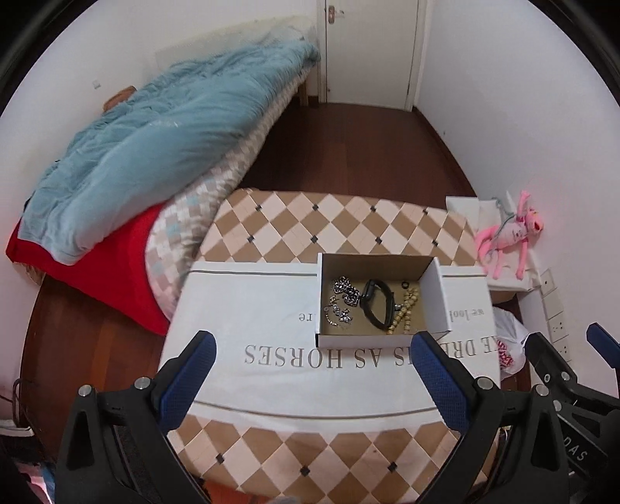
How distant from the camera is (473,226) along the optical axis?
781 mm

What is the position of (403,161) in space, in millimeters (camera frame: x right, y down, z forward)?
(599, -657, 1360)

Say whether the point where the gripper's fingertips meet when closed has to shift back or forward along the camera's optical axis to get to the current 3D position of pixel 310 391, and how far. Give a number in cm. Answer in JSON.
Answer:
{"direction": "forward", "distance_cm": 16.8}

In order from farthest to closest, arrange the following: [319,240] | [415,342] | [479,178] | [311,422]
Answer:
[479,178]
[319,240]
[311,422]
[415,342]

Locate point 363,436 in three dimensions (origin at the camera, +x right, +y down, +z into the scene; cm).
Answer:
(7.1, 23.7, 25.8)

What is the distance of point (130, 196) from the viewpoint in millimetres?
367

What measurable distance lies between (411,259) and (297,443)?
315 millimetres

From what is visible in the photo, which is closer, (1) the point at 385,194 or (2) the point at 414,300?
(2) the point at 414,300

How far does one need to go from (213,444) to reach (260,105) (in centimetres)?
90.0

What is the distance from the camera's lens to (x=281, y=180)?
125.0 centimetres

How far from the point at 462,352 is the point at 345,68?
7.655 ft

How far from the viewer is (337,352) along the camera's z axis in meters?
0.33

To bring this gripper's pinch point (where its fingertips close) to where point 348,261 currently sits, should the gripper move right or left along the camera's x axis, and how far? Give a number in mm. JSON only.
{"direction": "right", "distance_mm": 55}

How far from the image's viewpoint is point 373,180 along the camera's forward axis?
1246 millimetres

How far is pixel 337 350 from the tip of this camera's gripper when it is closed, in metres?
0.22

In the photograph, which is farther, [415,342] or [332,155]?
[332,155]

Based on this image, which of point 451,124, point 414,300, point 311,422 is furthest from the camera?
point 451,124

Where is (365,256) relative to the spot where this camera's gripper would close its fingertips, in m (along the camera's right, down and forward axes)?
(0.078, -0.045, 0.206)

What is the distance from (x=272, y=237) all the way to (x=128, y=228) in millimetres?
321

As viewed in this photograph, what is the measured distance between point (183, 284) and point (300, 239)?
0.26 meters

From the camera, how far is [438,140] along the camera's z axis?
147.2 centimetres

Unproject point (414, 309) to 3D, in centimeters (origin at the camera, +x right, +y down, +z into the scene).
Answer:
(16.8, 7.6, 35.8)

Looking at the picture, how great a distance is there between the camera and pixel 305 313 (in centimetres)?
36.5

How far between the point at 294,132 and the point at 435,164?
3.392ft

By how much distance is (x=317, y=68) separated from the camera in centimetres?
164.2

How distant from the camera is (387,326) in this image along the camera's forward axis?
0.34 meters

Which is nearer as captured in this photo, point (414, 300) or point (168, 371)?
point (168, 371)
